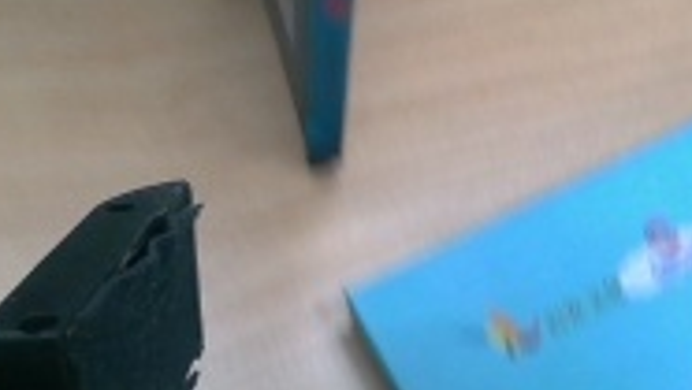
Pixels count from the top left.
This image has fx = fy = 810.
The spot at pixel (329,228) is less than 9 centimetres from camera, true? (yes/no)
No.
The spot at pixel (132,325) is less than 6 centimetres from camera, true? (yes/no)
No.
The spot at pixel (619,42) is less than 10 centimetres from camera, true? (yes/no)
No.
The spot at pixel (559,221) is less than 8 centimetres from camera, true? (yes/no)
No.
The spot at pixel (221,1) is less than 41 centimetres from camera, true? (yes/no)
Yes.
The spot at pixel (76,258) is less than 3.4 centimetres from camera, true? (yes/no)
No.
